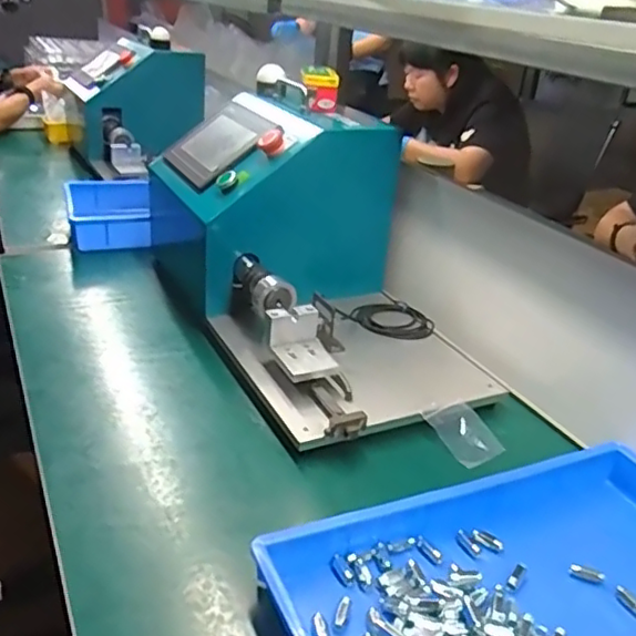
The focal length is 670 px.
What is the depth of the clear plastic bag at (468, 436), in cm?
77.8
